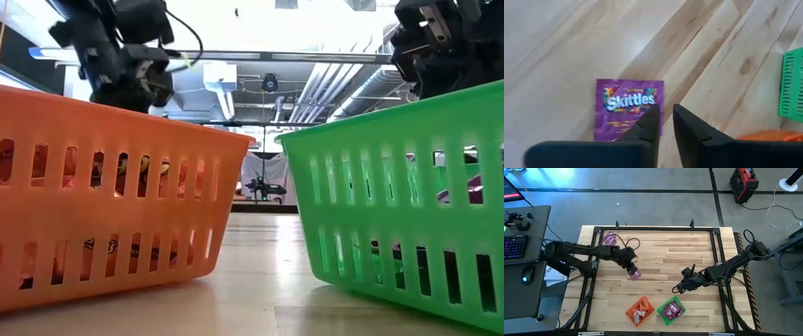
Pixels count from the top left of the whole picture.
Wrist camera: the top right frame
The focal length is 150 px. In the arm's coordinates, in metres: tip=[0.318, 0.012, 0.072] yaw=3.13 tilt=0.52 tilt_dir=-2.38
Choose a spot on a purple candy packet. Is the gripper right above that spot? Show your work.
Purple candy packet: at (626, 107)
Where the gripper would land: (637, 101)
Gap right in the picture: about -0.014 m
Gap up in the picture: about -0.007 m
Picture right, in the arm's axes = (cos(yaw), sin(yaw)) = (cos(3.13), sin(3.13)) = (-1.000, 0.012)
Picture up, in the arm's axes = (-sin(yaw), cos(yaw)) = (-0.012, -1.000)
Move = gap right * picture right + gap up * picture up = -0.014 * (-1.000, 0.012) + (-0.007) * (-0.012, -1.000) = (0.014, 0.007) m
Goal = tip + move = (0.318, 0.012) + (0.014, 0.007) = (0.332, 0.019) m
Distance to move = sqrt(0.014^2 + 0.007^2) = 0.016 m
Lined up (within 0.02 m)? 0.016 < 0.02, so yes
